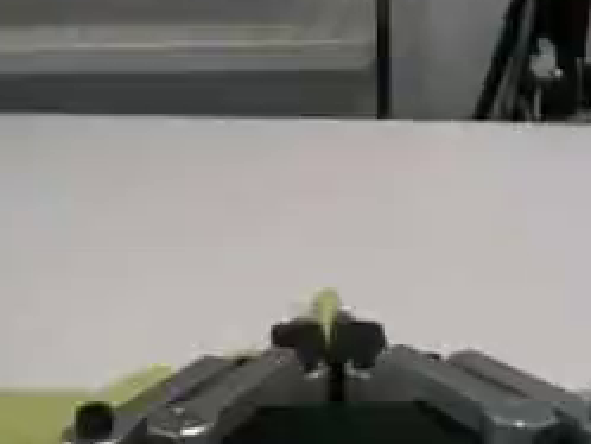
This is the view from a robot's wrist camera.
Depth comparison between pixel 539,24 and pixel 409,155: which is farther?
pixel 539,24

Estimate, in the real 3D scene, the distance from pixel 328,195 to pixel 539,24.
697 mm

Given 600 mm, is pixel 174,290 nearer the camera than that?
yes

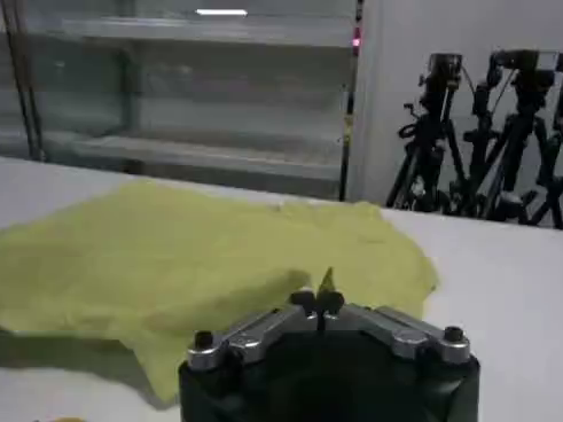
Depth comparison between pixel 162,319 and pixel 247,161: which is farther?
pixel 247,161

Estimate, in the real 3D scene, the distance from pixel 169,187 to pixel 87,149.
793 mm

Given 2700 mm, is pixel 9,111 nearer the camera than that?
yes

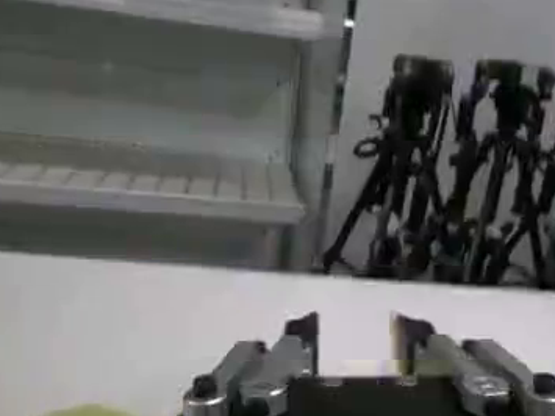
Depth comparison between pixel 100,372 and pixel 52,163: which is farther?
pixel 52,163

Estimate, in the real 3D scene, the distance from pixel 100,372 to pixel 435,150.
842 mm

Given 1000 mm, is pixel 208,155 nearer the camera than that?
no

